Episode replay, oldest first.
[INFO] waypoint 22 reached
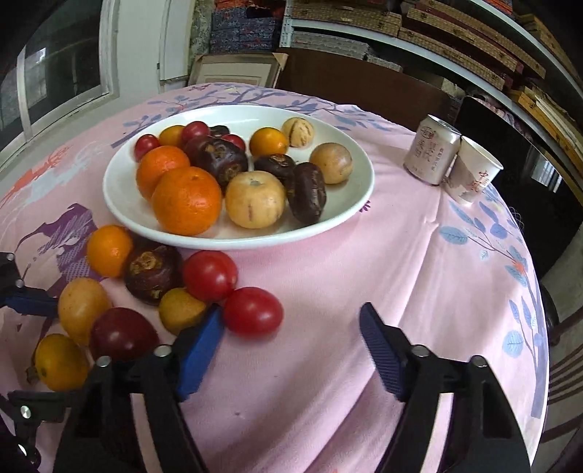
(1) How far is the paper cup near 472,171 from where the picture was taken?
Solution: Approximately 208 mm
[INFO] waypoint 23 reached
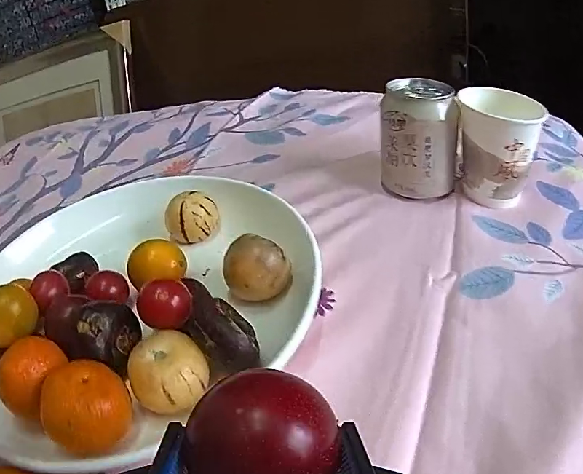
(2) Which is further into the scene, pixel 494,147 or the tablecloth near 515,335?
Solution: Pixel 494,147
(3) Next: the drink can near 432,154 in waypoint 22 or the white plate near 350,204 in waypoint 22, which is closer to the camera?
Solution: The white plate
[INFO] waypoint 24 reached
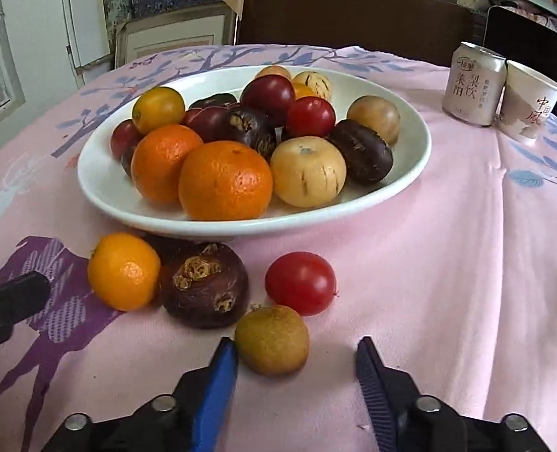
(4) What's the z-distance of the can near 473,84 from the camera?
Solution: Approximately 257 mm
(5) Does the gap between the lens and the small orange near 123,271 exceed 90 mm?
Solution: Yep
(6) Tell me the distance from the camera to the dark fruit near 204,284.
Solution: Approximately 127 mm
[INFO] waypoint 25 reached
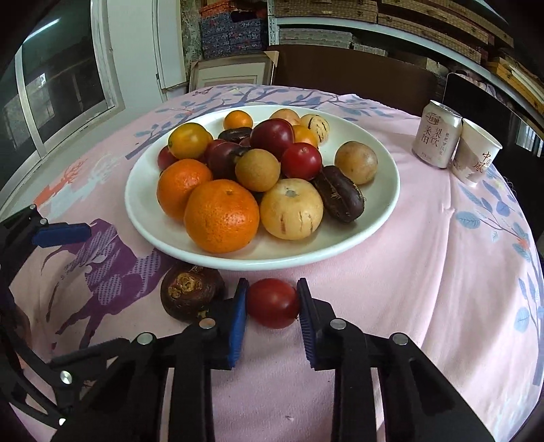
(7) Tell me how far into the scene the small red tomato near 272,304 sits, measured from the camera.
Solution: Approximately 101 mm
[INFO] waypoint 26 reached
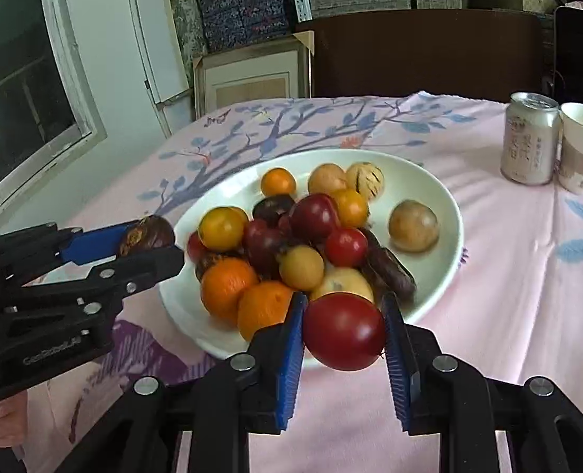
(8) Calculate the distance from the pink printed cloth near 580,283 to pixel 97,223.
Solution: Approximately 578 mm
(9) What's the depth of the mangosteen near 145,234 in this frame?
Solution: Approximately 172 mm
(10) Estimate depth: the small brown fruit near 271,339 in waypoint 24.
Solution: Approximately 108 mm
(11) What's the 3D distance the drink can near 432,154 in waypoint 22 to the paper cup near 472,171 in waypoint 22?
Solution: Approximately 60 mm
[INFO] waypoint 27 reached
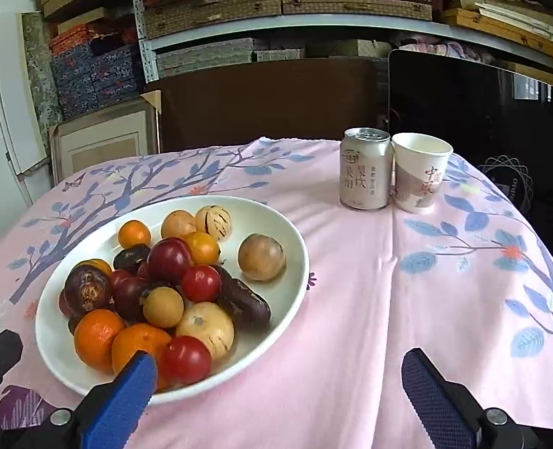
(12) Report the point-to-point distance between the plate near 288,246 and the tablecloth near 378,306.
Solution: Approximately 94 mm
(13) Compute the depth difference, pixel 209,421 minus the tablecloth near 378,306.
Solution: Approximately -70 mm
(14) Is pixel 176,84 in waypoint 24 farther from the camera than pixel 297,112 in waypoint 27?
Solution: Nope
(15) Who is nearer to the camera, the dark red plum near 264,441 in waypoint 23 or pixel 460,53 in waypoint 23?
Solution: The dark red plum near 264,441 in waypoint 23
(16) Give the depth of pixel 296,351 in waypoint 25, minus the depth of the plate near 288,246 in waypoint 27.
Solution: -170 mm
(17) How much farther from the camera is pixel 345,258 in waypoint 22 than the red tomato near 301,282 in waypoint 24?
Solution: 39 mm
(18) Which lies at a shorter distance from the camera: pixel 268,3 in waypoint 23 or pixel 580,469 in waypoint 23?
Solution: Pixel 580,469 in waypoint 23
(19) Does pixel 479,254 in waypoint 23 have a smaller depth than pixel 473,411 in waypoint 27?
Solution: Nope
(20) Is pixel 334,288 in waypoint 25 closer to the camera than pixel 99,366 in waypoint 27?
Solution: Yep
